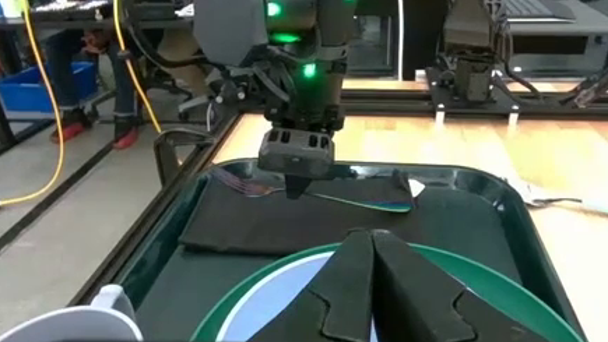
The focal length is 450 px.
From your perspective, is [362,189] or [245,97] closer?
[245,97]

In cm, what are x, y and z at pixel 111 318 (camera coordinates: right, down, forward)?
(-10.5, 8.1, 24.7)

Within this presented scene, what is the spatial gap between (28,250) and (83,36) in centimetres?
125.9

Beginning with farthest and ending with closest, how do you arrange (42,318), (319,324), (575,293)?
(575,293) > (42,318) > (319,324)

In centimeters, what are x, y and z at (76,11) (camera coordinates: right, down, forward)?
(-94.1, -65.8, 188.0)

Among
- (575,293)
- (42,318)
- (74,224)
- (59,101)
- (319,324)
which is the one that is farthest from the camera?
(59,101)

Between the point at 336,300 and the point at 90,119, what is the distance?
9.717ft

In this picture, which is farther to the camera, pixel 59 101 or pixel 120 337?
pixel 59 101

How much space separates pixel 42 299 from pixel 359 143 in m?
1.403

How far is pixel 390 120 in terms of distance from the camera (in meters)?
0.699

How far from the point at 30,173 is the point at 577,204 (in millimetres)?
2515

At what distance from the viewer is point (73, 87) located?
8.068 ft

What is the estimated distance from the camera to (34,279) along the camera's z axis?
5.331 feet

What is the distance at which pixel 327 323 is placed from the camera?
0.206ft

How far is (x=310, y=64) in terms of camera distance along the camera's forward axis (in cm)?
35.4

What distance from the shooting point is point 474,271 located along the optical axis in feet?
1.116

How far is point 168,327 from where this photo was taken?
0.354 meters

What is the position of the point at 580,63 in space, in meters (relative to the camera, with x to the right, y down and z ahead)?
(0.584, -0.227, 0.936)

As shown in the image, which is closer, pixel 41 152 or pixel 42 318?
pixel 42 318

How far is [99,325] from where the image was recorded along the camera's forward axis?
0.249 m

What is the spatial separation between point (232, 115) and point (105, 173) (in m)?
1.815

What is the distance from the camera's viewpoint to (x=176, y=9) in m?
1.841

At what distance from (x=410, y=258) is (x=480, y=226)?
15.44 inches
